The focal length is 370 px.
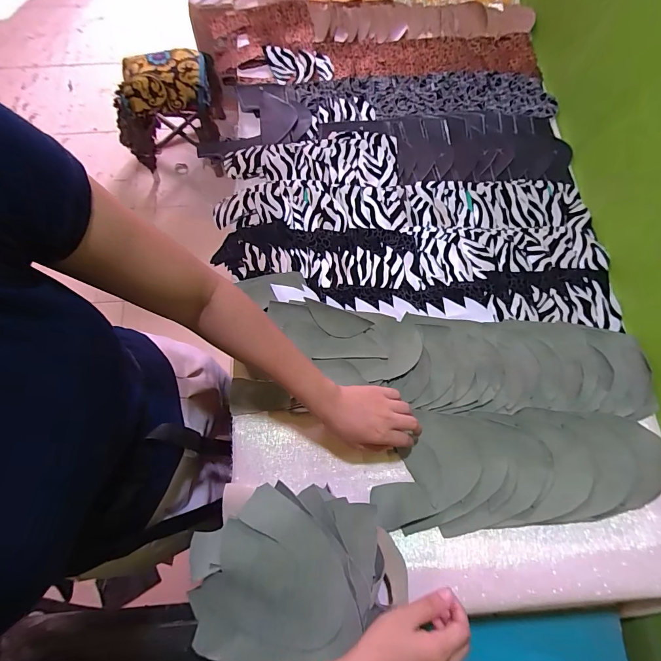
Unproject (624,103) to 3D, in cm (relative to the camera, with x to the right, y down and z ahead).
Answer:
(48.2, -37.3, 60.6)

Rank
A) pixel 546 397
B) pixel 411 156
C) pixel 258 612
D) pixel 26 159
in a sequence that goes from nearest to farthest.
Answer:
pixel 26 159 < pixel 258 612 < pixel 546 397 < pixel 411 156

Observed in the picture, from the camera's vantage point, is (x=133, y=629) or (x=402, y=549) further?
(x=133, y=629)

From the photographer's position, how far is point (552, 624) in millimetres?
570

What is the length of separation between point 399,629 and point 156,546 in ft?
1.122

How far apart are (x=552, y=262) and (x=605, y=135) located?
244 millimetres

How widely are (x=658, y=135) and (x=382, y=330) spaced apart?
497 millimetres

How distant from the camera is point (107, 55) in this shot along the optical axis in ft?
6.493

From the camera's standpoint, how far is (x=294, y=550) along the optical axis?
1.450 feet

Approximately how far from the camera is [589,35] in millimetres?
661

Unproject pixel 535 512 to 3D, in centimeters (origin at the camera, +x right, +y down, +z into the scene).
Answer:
(27.3, 24.2, 49.3)

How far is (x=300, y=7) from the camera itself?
2.607 feet

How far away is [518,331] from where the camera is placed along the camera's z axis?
560 millimetres

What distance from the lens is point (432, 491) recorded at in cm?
50.4

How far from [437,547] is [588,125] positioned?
745 millimetres

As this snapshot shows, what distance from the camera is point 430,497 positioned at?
50.1 centimetres

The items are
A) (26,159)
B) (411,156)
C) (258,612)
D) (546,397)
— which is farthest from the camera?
(411,156)

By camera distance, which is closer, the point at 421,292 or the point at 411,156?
the point at 421,292

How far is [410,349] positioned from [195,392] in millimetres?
325

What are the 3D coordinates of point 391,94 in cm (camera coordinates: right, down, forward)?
(11.9, -45.7, 71.5)

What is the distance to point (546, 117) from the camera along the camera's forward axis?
70.0 centimetres

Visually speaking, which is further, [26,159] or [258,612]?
[258,612]

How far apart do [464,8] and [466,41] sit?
9.3cm
